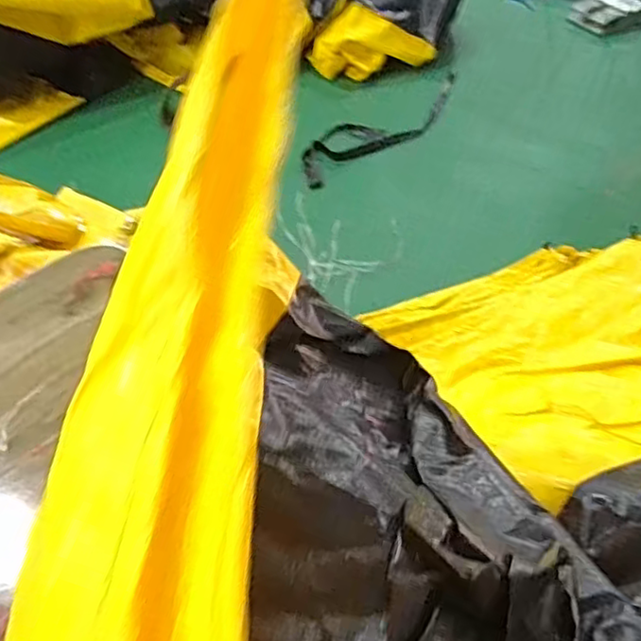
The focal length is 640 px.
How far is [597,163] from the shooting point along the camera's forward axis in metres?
1.742

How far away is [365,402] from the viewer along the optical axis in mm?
759

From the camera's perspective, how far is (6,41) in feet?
6.429

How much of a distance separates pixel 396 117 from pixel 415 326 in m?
1.004

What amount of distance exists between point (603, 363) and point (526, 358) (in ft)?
0.389

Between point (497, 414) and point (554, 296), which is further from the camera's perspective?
point (554, 296)

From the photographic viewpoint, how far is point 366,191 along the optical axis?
5.593ft

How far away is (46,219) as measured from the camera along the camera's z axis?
127.4cm

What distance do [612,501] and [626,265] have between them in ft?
1.921

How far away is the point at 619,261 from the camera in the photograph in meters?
1.168

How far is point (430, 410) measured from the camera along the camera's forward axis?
720mm

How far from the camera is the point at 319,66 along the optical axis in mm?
2137

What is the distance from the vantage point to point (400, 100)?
201.3cm

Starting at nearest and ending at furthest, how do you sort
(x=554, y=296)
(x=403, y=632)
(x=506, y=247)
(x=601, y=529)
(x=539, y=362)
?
(x=403, y=632), (x=601, y=529), (x=539, y=362), (x=554, y=296), (x=506, y=247)

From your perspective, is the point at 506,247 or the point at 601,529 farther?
the point at 506,247

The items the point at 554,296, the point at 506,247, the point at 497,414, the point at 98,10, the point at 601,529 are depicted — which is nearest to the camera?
the point at 601,529

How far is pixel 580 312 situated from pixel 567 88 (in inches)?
48.13

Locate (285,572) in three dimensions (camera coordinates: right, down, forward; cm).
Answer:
(-2.6, 18.8, 48.1)

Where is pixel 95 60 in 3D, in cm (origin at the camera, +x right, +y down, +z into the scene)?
(-73.1, -84.2, 208.8)

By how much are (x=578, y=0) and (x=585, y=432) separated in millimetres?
2198

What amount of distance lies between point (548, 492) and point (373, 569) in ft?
1.127

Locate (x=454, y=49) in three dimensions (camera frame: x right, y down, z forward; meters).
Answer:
(0.466, -0.944, 2.245)

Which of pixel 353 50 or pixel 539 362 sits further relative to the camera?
pixel 353 50
